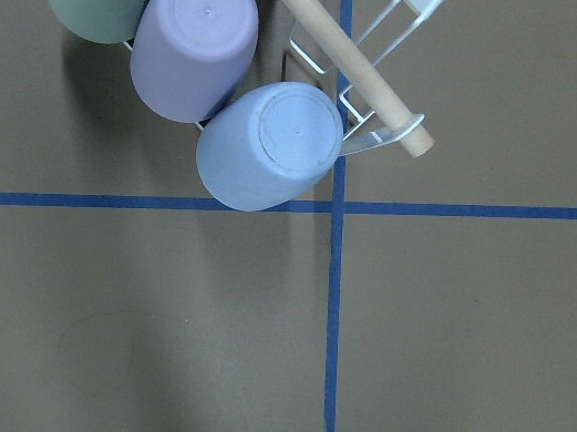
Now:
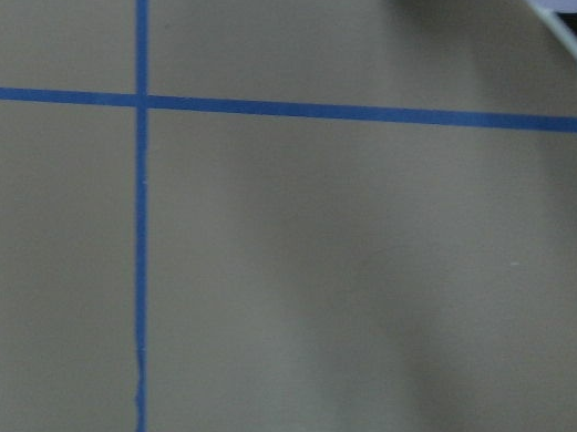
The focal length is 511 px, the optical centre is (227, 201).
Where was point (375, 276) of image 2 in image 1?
[81, 341]
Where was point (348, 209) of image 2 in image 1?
[52, 283]
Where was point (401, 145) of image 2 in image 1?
[93, 225]
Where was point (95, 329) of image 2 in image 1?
out of view
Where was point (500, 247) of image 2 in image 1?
[179, 305]
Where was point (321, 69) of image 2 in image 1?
[20, 161]
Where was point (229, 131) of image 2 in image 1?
out of view
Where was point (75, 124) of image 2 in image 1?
out of view
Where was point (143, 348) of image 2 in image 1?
out of view
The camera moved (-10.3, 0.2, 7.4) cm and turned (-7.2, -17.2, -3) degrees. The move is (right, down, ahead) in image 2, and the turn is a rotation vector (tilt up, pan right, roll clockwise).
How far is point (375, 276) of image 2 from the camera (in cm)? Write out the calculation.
Match in image 1: (81, 341)
Lens distortion: small
Corrected for the turn = (81, 341) rotated by (7.2, 17.2, 3) degrees = (235, 266)
Shift in x = 235 - 375 = -140 px
Pixels from centre = 235 - 227 = 8 px
Depth = (focal length * move right - pixels from centre * move ahead) / shift = (511 * (-10.3) - 8 * 7.4) / (-140) = (-5263.3 - 59.2) / (-140) = -5322.5 / (-140) = 38.0 cm
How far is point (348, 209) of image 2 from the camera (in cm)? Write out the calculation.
Match in image 1: (52, 283)
Lens distortion: small
Corrected for the turn = (52, 283) rotated by (7.2, 17.2, 3) degrees = (211, 210)
Shift in x = 211 - 348 = -137 px
Pixels from centre = 211 - 227 = -16 px
Depth = (focal length * move right - pixels from centre * move ahead) / shift = (511 * (-10.3) - (-16) * 7.4) / (-137) = (-5263.3 - (-118.4)) / (-137) = -5144.9 / (-137) = 37.6 cm
